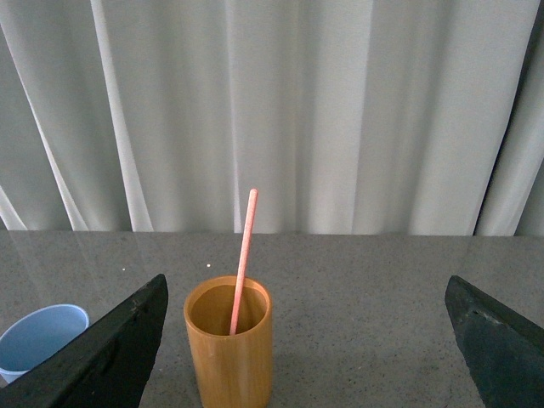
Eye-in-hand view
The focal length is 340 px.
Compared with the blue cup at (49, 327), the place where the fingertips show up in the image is higher.
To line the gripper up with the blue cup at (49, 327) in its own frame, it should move 236 millimetres left and 207 millimetres down.
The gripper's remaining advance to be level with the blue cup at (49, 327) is 159 millimetres.
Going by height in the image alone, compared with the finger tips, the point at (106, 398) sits lower.
